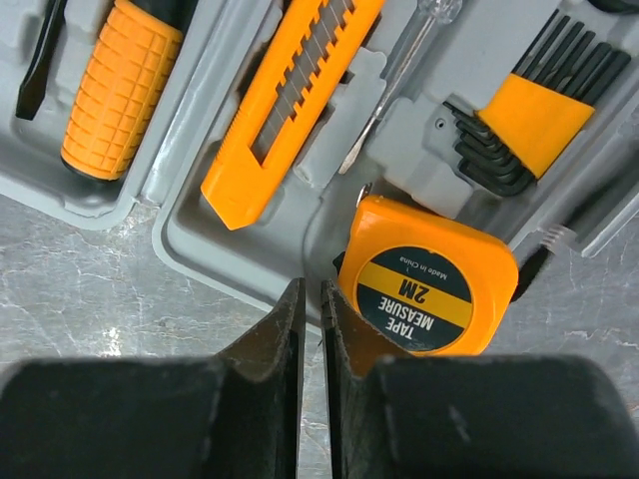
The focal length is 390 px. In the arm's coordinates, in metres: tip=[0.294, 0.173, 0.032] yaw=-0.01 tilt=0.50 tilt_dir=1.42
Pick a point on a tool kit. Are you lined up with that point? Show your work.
Tool kit: pixel (375, 147)
Spot straight below the gripper: (309, 270)
Error right in the picture: about 0.021 m
Error up in the picture: about 0.052 m
Picture right, in the arm's axes = (cos(yaw), sin(yaw)) = (cos(-0.01), sin(-0.01)) = (1.000, -0.010)
Picture up, in the arm's axes = (-sin(yaw), cos(yaw)) = (0.010, 1.000)
Move = error right * picture right + error up * picture up = 0.021 * (1.000, -0.010) + 0.052 * (0.010, 1.000) = (0.022, 0.052) m
Target = tip + move = (0.294, 0.173) + (0.022, 0.052) = (0.316, 0.225) m
Length of the move = sqrt(0.022^2 + 0.052^2) = 0.056 m
Lined up (within 0.02 m)? 0.056 >= 0.02, so no
